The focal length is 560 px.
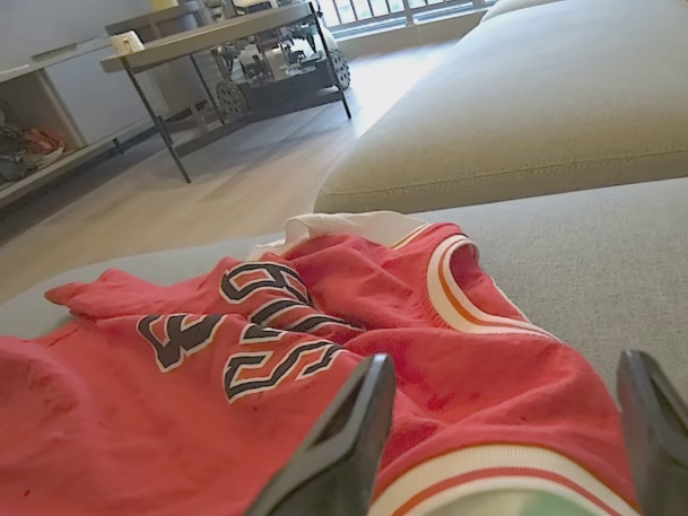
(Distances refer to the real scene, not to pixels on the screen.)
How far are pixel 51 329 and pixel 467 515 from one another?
409mm

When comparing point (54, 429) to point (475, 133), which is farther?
point (475, 133)

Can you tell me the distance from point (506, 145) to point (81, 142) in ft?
7.96

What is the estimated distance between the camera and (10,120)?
275.7 centimetres

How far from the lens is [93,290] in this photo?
0.46m

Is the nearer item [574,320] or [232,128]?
[574,320]

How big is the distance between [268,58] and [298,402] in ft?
10.01

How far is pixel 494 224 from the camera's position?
0.40 m

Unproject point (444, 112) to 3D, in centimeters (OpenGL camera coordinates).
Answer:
(13.7, 19.8, -76.6)

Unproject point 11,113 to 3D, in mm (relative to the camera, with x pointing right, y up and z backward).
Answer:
(-1336, 596, -2747)

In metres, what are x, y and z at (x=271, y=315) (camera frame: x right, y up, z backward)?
(-0.034, -0.030, -0.301)

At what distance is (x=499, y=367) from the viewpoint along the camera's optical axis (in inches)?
8.52

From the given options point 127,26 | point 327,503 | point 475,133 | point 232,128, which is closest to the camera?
point 327,503

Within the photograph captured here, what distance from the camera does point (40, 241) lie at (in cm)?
229.9

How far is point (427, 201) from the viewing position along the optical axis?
2.180ft

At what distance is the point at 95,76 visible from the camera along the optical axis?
2754mm

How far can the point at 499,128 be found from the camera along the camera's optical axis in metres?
0.66

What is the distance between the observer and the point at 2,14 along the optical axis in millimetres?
2813

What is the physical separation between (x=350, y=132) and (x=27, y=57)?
5.068 feet

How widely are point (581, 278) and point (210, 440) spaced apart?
20.1 centimetres

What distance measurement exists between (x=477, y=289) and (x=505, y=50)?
871 millimetres

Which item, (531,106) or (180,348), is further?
(531,106)

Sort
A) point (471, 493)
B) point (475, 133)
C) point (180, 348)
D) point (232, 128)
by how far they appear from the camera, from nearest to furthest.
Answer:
point (471, 493)
point (180, 348)
point (475, 133)
point (232, 128)
